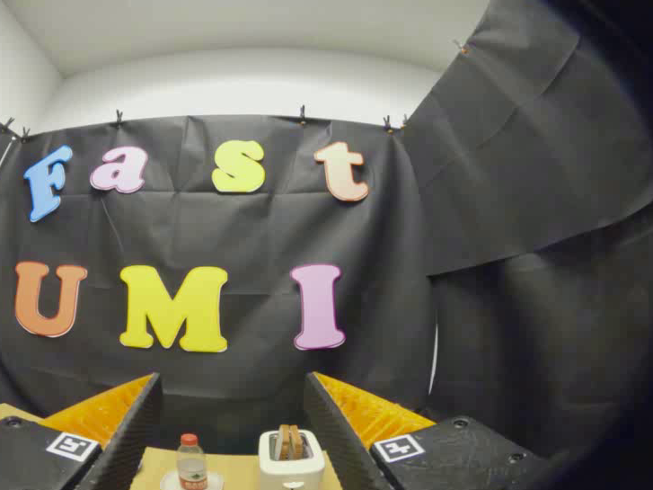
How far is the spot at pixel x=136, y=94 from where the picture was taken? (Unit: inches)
44.3 inches

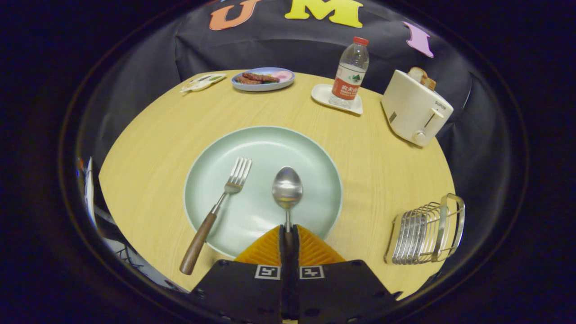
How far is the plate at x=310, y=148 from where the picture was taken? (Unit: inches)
8.2 inches

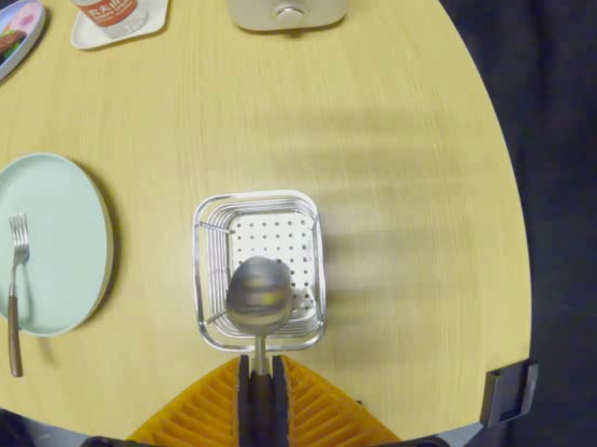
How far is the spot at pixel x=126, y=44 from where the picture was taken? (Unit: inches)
12.7 inches

